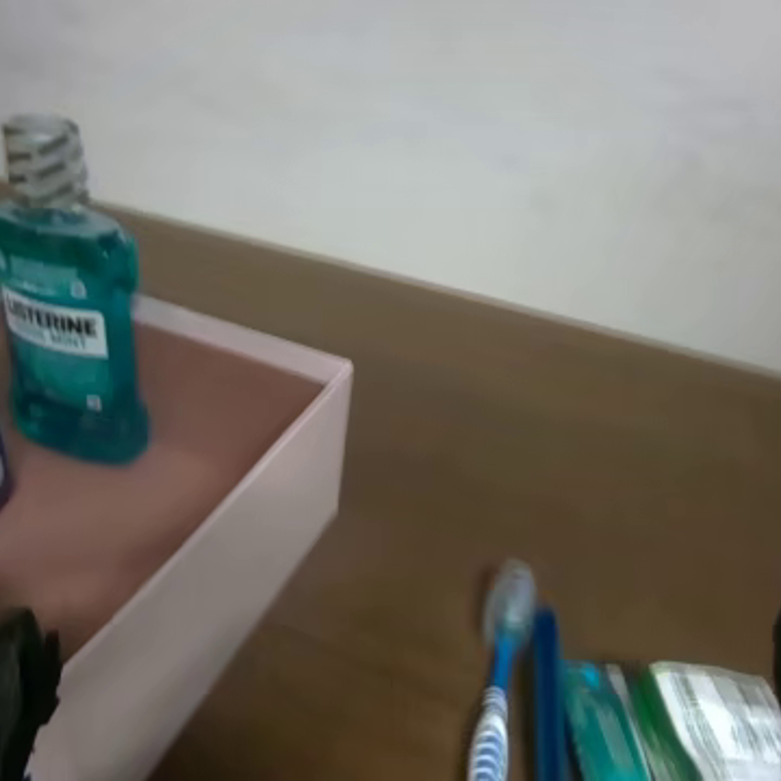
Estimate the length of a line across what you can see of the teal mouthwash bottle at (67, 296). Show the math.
Real size ≈ 17.4 cm
Edges: (33, 115), (99, 461)
Size in the image = √((99 − 33)² + (461 − 115)²) = 352 px
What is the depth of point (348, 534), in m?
0.369
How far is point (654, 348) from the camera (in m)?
0.601
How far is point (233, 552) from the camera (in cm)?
25.6
